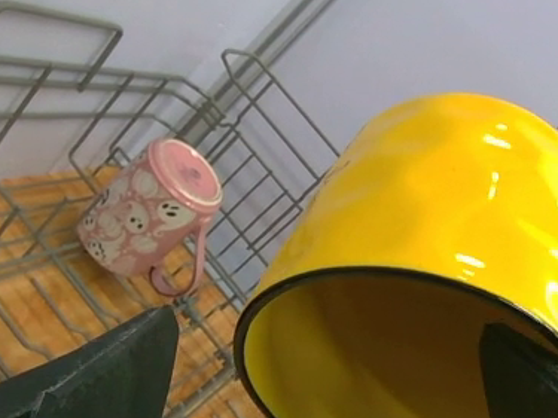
Q1. In the camera view, which horizontal direction from the gripper is the pink cup in?
A1. Left

Q2. For the gripper to distance itself from the rack at (37, 87), does it need to move left or right?
A2. Right

Q3. Which direction in the image, down or up, should the pink cup be moved toward the rack at (37, 87)?
A3. Up

